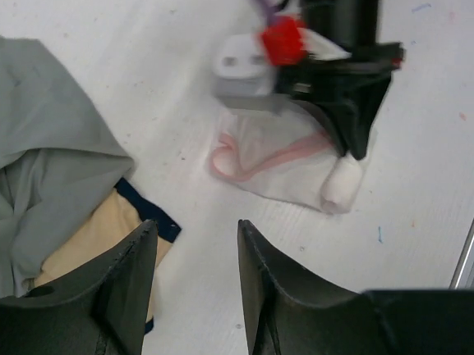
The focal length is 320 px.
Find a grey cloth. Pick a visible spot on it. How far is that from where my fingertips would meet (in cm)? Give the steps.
Where the fingertips would meet: at (198, 225), depth ≈ 14.8 cm
Grey cloth: at (36, 157), depth ≈ 28.9 cm
Ahead = object depth - fingertip depth = 28.9 - 14.8 = 14.1 cm
Right of the fingertips ≈ -15.5 cm
Down from the fingertips ≈ -3.8 cm
Straight-line distance = √(ahead² + right² + down²) = √(14.1² + (-15.5)² + (-3.8)²) = 21.3 cm
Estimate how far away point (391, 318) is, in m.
0.032
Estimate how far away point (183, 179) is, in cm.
30.9
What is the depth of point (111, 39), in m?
0.329
